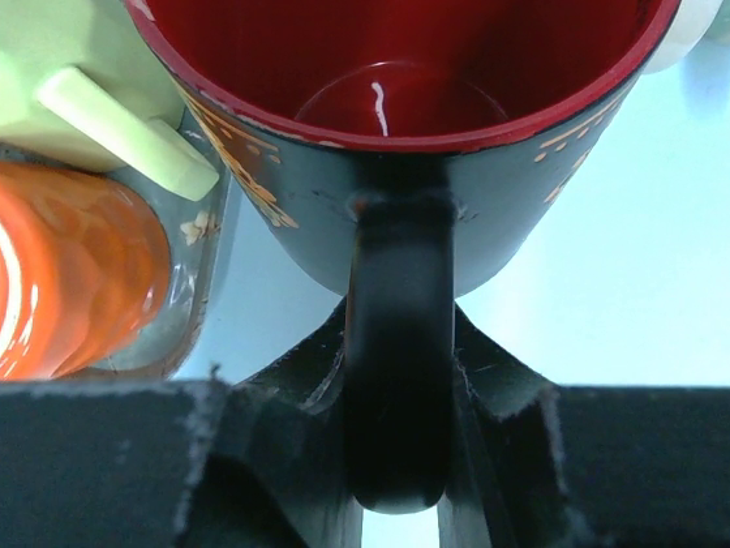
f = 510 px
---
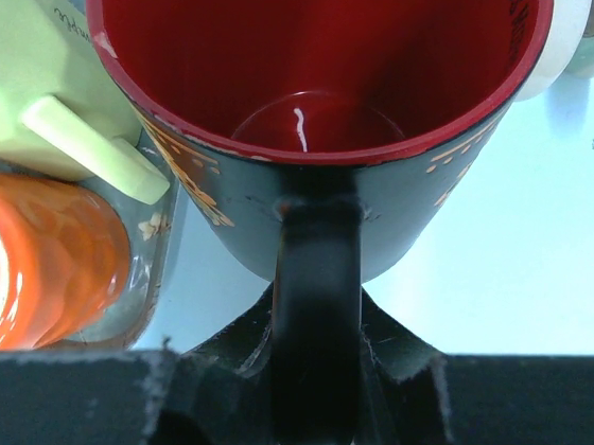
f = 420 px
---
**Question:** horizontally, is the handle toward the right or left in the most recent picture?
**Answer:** left

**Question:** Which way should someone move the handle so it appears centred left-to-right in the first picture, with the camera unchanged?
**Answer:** right

